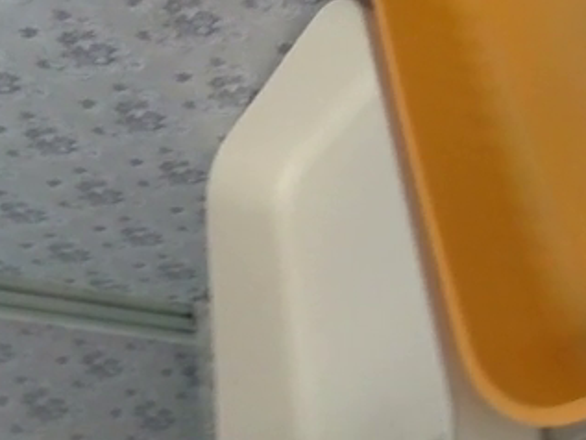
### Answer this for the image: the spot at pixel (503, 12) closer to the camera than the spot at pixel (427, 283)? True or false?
False.

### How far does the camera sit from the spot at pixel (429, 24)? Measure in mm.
489 millimetres.

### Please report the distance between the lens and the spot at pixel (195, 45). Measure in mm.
572 millimetres.

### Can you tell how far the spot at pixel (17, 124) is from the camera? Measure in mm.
612 millimetres.

